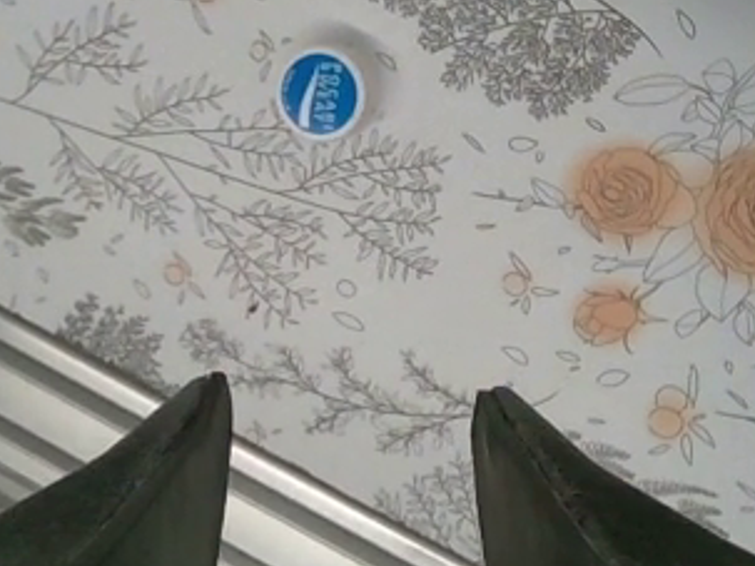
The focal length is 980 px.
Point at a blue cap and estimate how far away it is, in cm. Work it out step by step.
Position in the image: (330, 95)
Endpoints: (321, 51), (321, 138)
Size in the image = 138 - 51 = 87 px
Real size ≈ 2.6 cm
Distance = focal length · real size / size in the image = 980 · 2.6 / 87 = 29.3 cm
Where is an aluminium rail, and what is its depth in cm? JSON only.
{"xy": [56, 402], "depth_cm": 37.1}
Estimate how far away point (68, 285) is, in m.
0.356
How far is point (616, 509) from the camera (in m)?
0.094
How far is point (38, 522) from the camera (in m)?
0.090
